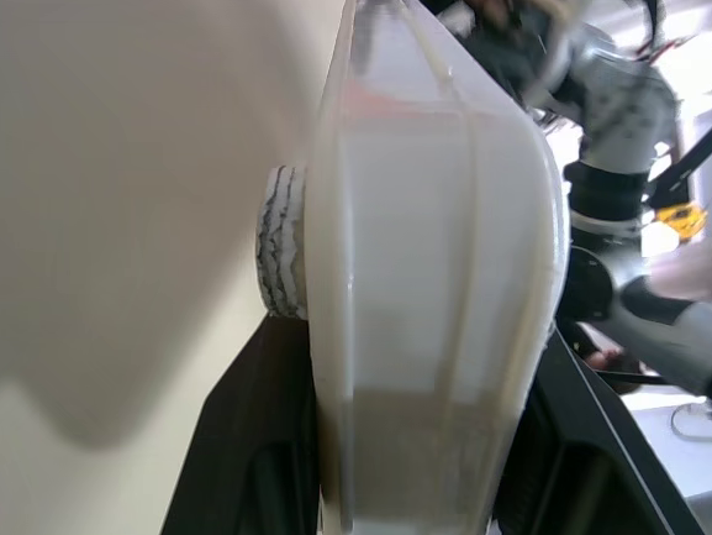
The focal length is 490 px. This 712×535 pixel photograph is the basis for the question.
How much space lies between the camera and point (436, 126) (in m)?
0.057

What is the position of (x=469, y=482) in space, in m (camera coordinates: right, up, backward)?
(0.015, -0.028, -0.064)

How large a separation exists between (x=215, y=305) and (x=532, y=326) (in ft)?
0.362

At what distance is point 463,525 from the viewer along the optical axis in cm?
6.9

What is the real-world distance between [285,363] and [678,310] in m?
0.369

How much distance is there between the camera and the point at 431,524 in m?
0.069

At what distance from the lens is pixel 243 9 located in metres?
0.191

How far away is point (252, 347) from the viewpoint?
0.229 ft

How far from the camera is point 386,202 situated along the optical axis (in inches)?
2.16

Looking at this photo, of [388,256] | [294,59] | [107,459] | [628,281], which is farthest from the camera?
[628,281]

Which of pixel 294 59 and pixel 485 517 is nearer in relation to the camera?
pixel 485 517

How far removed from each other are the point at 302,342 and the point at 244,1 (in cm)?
17.4

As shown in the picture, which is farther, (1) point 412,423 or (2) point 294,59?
(2) point 294,59

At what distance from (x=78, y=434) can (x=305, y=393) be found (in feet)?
0.229

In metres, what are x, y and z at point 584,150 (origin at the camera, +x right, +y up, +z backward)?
(0.162, 0.084, -0.343)

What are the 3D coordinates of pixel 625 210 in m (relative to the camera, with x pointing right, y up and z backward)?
(0.196, 0.042, -0.352)

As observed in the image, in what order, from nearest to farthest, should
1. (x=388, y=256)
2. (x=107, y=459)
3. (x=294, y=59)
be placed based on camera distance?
1. (x=388, y=256)
2. (x=107, y=459)
3. (x=294, y=59)

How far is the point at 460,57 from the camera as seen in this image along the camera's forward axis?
0.258 ft

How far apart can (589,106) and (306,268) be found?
327mm

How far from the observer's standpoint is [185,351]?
0.439 ft

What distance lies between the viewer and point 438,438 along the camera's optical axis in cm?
6.1

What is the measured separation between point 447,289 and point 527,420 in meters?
0.021
